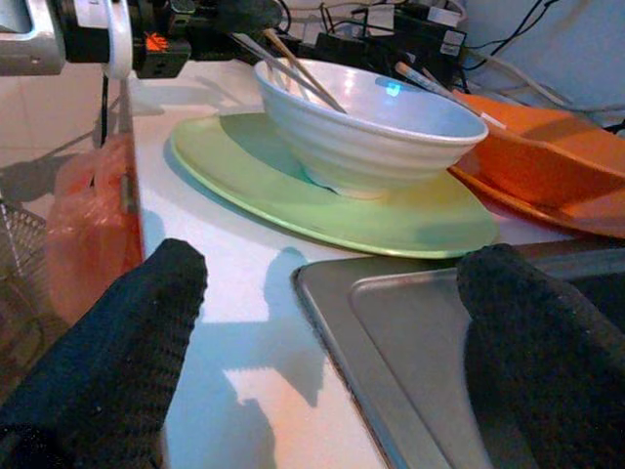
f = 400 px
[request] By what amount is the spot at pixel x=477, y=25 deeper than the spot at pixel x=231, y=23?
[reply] 39 centimeters
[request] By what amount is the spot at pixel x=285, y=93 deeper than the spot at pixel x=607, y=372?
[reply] 15 centimeters
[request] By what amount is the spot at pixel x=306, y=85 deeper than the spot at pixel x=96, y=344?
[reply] 24 centimeters
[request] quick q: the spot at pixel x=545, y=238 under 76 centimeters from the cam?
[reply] Yes
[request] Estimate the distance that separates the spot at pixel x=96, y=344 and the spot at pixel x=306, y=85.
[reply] 28 centimeters
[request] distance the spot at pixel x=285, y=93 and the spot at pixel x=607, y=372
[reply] 19 centimeters
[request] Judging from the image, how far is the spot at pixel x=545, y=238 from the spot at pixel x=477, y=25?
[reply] 50 centimeters
